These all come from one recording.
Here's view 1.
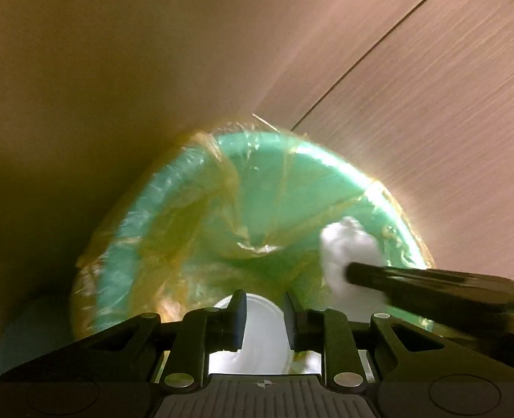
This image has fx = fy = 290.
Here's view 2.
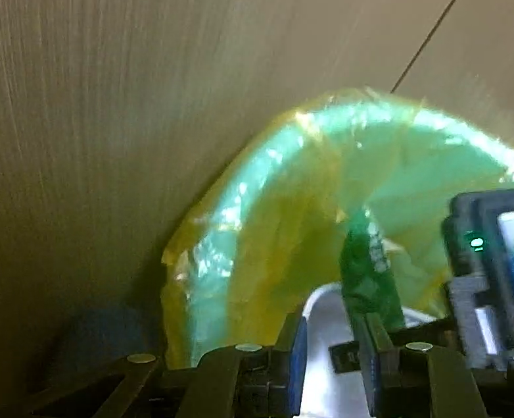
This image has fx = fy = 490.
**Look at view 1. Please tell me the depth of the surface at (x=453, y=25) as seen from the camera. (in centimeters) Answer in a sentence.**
The surface at (x=453, y=25) sits 18.2 cm from the camera.

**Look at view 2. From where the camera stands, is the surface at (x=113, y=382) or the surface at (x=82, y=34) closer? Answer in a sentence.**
Between the surface at (x=113, y=382) and the surface at (x=82, y=34), the one closer to the camera is the surface at (x=113, y=382).

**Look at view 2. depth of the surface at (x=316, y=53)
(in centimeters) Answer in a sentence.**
The surface at (x=316, y=53) is at a depth of 31.1 cm.

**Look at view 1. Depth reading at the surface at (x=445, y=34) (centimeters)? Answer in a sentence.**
The range from the camera to the surface at (x=445, y=34) is 19.2 cm.

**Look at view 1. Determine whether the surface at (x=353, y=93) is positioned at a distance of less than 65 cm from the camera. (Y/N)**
Y.

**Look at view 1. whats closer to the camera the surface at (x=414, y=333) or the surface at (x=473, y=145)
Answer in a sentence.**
Between the surface at (x=414, y=333) and the surface at (x=473, y=145), the one more in the foreground is the surface at (x=414, y=333).

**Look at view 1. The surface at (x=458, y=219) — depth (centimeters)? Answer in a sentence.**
The camera sees the surface at (x=458, y=219) at a depth of 28.6 cm.

